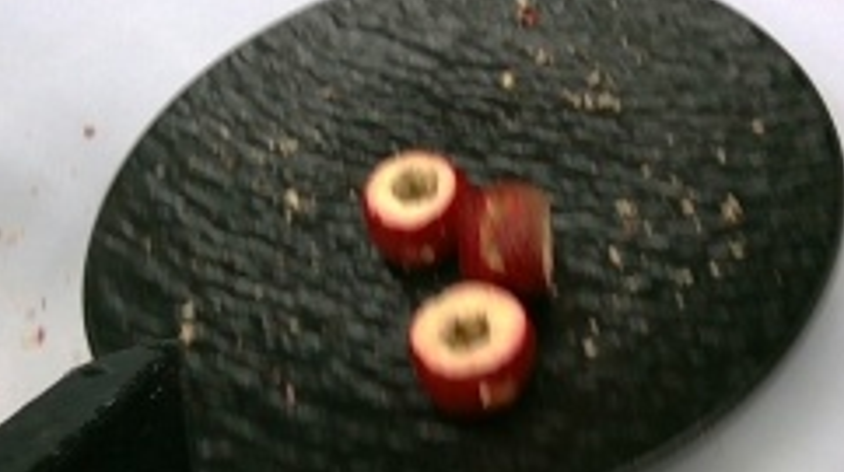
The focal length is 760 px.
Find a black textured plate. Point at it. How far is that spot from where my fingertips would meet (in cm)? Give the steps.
Where the fingertips would meet: at (545, 340), depth ≈ 11.2 cm
Black textured plate: at (565, 71), depth ≈ 24.4 cm
Ahead = object depth − fingertip depth = 24.4 − 11.2 = 13.2 cm
Right of the fingertips ≈ 1.7 cm
Down from the fingertips ≈ -7.9 cm
Distance = √(ahead² + right² + down²) = √(13.2² + 1.7² + (-7.9)²) = 15.5 cm
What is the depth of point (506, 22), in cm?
26.0
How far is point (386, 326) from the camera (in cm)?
20.0
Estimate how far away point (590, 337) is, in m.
0.185
